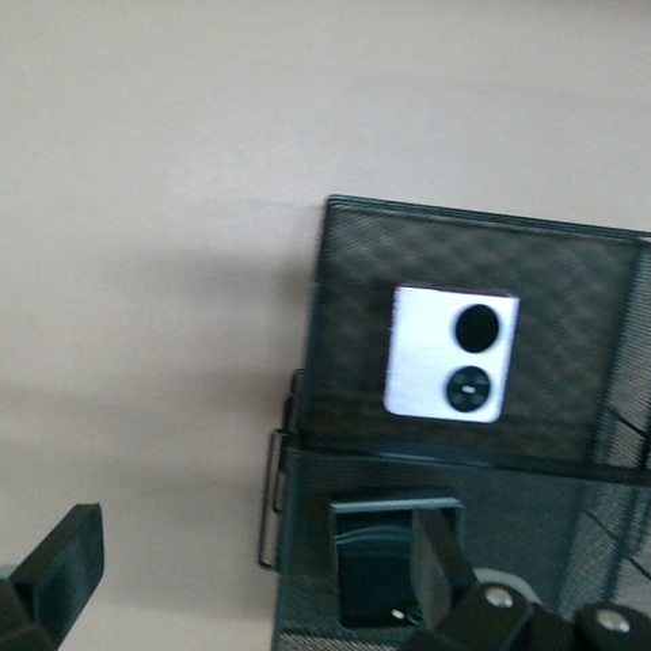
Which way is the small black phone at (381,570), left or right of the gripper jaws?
right
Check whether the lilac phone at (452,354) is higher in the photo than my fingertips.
yes
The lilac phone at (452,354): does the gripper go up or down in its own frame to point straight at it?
up
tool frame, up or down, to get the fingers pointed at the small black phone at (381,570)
down
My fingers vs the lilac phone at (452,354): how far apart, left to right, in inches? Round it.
4 to the right
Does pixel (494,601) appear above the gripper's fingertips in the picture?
no
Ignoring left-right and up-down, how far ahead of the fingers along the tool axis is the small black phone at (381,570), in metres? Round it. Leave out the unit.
0.13
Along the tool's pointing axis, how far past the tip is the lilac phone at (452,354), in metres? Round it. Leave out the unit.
0.17
